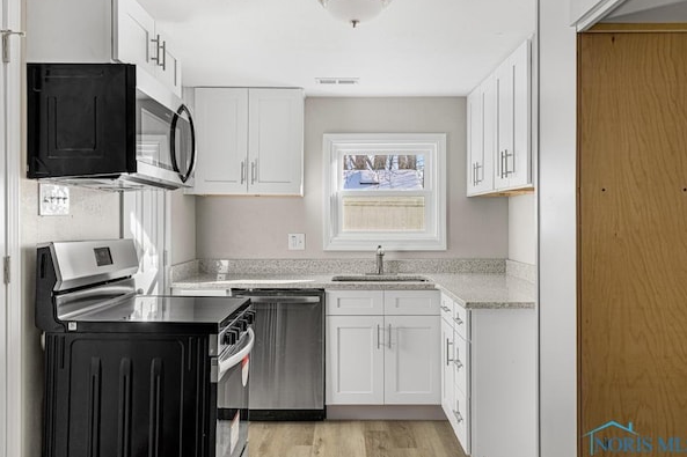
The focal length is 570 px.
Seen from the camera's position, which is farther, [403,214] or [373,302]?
[403,214]

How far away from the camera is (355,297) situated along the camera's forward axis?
3.71m

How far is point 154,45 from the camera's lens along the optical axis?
243cm

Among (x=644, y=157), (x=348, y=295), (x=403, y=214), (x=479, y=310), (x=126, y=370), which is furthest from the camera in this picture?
(x=403, y=214)

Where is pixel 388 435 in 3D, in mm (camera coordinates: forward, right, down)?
(3540, 281, 1292)

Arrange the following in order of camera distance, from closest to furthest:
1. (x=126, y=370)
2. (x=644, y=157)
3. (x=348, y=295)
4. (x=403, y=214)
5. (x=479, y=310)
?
(x=644, y=157) → (x=126, y=370) → (x=479, y=310) → (x=348, y=295) → (x=403, y=214)

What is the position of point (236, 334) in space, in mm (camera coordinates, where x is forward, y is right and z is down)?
(2259, -424, 424)

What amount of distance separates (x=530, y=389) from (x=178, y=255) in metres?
2.39

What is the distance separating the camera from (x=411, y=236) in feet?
14.3

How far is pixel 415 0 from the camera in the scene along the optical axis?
2440 millimetres

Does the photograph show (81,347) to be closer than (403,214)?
Yes

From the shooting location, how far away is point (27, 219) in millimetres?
1983

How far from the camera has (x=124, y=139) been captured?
78.1 inches

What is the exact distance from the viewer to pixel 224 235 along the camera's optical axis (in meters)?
4.33

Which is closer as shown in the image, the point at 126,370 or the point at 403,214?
the point at 126,370

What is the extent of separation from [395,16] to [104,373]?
195 cm

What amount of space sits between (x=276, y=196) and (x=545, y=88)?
3.12 m

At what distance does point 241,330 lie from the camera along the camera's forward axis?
7.80 ft

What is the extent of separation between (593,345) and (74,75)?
187cm

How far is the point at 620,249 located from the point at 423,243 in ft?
10.8

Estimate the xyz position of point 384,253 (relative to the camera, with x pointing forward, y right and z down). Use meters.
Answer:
(4.28, 0.30, 0.19)

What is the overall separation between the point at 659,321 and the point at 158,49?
220 cm

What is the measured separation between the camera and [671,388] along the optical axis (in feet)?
3.28
